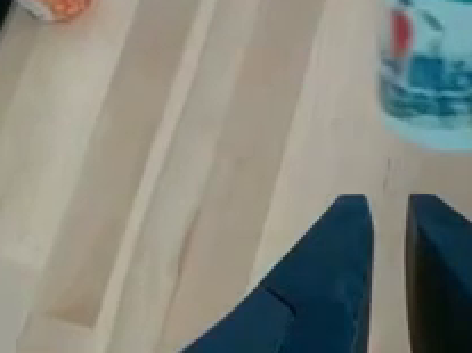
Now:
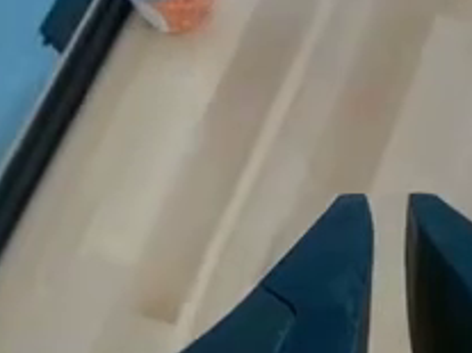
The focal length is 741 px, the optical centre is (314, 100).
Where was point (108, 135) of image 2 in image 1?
[1, 135]
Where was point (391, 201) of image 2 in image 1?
[303, 171]
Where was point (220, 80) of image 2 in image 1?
[114, 65]
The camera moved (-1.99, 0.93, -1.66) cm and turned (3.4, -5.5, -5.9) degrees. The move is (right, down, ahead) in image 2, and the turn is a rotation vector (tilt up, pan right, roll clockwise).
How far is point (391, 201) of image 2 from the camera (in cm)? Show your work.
Match in image 1: (303, 171)
Lens distortion: small
Without the rotation = (303, 171) rotated by (-3.4, 5.5, 5.9) degrees = (365, 218)
Disparity in x = 365 - 391 = -26 px
Pixels from centre = 365 - 314 = 51 px
Depth = (focal length · move right - pixels from centre · move ahead) / disparity = (741 · (-1.99) - 51 · (-1.66)) / (-26) = (-1474.59 - (-84.66)) / (-26) = -1389.93 / (-26) = 53.5 cm
